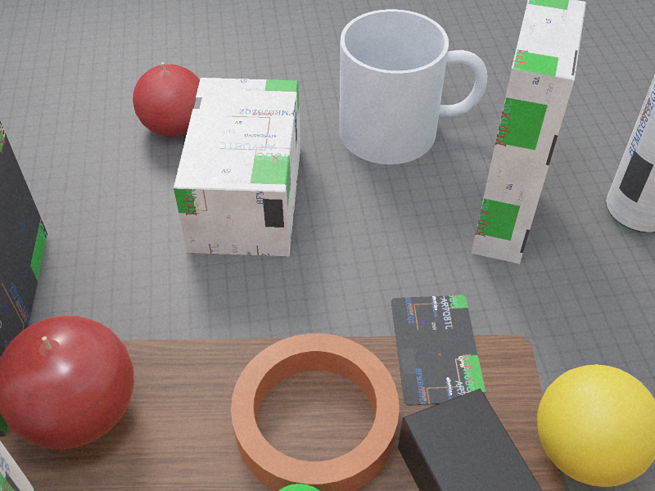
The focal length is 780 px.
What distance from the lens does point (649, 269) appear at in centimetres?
57.9

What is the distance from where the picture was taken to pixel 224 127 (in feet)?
1.891

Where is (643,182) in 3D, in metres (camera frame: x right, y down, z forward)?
(0.230, -0.046, 0.565)

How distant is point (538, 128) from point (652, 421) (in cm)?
18.6

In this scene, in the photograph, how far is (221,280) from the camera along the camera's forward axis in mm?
574

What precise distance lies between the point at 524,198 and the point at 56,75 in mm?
455

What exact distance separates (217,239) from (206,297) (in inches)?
1.75

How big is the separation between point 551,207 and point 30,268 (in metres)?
0.399

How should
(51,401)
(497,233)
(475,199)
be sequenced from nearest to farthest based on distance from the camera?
(51,401), (497,233), (475,199)

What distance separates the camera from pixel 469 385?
1.683 ft

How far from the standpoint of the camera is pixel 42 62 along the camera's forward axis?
2.442 ft

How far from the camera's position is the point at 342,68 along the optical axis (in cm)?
61.5

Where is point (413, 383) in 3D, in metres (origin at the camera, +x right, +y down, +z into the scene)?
(0.057, 0.091, 0.514)

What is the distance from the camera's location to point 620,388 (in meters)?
0.434

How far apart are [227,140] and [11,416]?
239 millimetres

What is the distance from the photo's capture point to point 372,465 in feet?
1.494

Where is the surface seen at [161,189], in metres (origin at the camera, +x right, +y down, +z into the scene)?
(-0.135, -0.046, 0.634)

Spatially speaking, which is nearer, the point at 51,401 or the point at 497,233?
the point at 51,401

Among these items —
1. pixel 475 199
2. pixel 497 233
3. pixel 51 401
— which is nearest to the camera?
pixel 51 401

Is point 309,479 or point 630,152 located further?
point 630,152

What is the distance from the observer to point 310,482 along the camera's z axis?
1.462 feet

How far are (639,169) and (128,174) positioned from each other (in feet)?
1.312

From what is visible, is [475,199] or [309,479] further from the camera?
[475,199]
